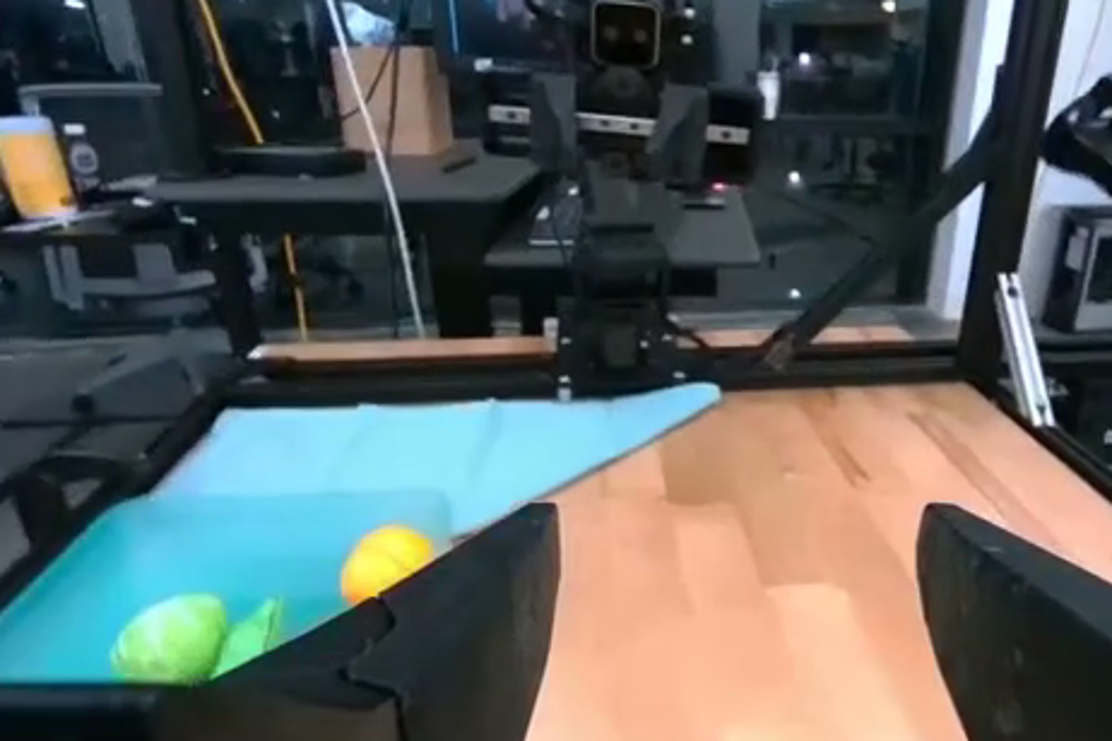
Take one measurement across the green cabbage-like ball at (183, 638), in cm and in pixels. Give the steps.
True size ≈ 4.7 cm
Opposite edges: (119, 638), (222, 638)
Size in pixels = 222 - 119 = 103 px
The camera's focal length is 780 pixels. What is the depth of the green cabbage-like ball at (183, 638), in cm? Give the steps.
Depth = focal length × true size / size in pixels = 780 × 4.7 / 103 = 35.6 cm
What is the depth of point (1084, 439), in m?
0.823
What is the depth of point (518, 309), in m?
1.042
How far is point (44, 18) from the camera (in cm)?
285.3
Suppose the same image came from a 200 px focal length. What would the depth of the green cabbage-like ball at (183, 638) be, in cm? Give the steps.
Depth = focal length × true size / size in pixels = 200 × 4.7 / 103 = 9.1 cm
